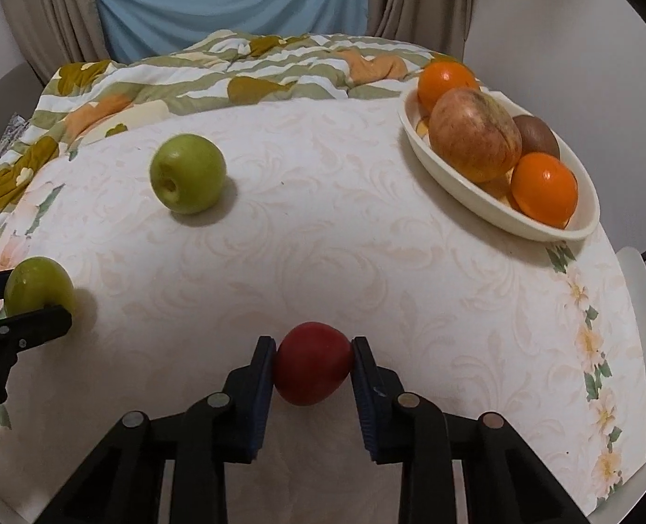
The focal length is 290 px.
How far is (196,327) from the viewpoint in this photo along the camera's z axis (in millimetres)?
141

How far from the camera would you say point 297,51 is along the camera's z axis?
0.76 m

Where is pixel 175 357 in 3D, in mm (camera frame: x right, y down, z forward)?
(-78, 50, 132)

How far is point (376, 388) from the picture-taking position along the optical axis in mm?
82

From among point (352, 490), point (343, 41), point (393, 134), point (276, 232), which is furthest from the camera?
point (343, 41)

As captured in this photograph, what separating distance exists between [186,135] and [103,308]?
0.12m

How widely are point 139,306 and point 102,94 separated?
0.87m

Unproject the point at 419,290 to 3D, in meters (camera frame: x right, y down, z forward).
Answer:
(0.054, 0.016, 0.154)

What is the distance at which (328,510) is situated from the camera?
9.5 centimetres

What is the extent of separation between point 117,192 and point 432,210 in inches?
10.00

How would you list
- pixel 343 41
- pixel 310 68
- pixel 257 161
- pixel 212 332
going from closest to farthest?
pixel 212 332 → pixel 257 161 → pixel 310 68 → pixel 343 41

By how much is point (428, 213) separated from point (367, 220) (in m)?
0.04

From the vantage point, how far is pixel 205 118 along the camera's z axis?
0.25 meters

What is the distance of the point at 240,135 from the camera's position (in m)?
0.23

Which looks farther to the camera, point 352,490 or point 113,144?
point 113,144

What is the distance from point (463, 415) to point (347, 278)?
99 mm

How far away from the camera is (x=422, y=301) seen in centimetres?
15.1

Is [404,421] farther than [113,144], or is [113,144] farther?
[113,144]

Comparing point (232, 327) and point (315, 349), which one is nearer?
point (315, 349)

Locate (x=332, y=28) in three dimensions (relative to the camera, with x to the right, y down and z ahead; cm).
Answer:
(6.3, -116.6, 107.5)

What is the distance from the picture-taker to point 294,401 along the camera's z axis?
10.6 cm

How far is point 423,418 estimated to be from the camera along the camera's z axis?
0.215 ft

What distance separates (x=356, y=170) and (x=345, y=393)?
0.15 m
